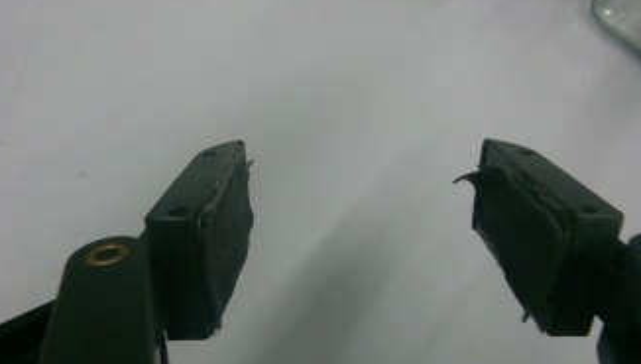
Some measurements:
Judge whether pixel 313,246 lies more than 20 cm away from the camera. no
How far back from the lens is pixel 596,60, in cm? 18.5 cm, roughly.
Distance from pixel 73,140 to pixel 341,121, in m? My estimate is 0.095 m.
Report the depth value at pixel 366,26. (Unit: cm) Around 18.3 cm.
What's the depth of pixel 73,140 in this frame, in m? Looks like 0.150 m.
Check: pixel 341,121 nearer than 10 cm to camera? no
